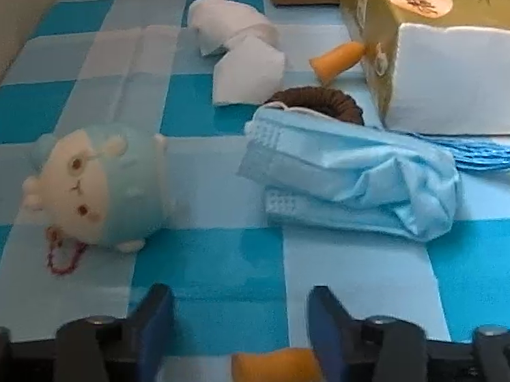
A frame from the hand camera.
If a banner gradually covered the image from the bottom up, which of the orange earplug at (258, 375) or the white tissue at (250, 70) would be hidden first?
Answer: The orange earplug.
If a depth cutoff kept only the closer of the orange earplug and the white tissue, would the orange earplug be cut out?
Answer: No.
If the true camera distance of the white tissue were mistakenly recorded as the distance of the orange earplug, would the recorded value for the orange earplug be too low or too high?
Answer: Too high.
